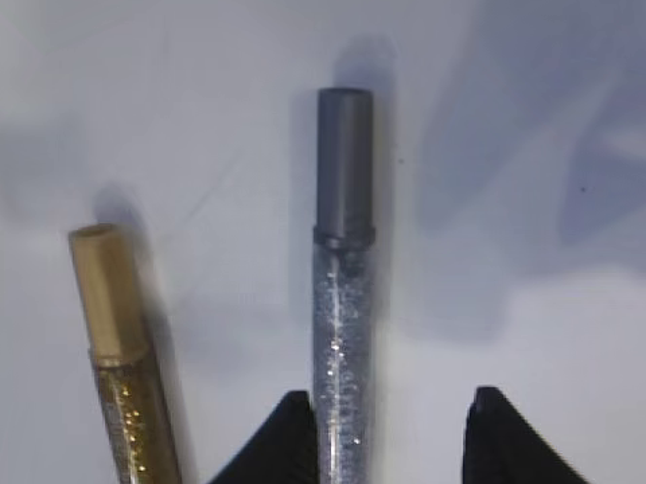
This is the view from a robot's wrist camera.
**Rotate the picture so its left edge becomes the top. Is the gold tube near x=125, y=390 now above or below the silver tube near x=339, y=362?**
above

**Does a tool sliding straight from the silver tube near x=339, y=362 to the gold tube near x=125, y=390 move toward the image's right edge?**
no

